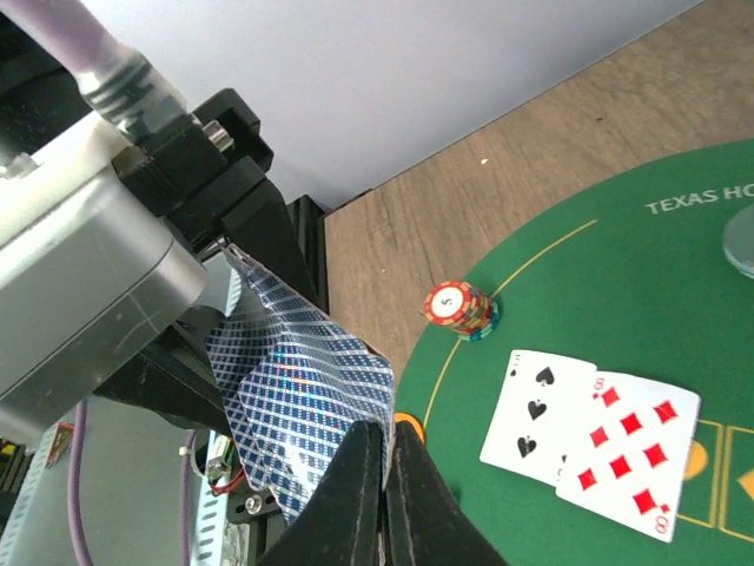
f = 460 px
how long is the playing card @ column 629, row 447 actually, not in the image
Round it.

9 centimeters

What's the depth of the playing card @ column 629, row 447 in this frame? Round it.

27 centimeters

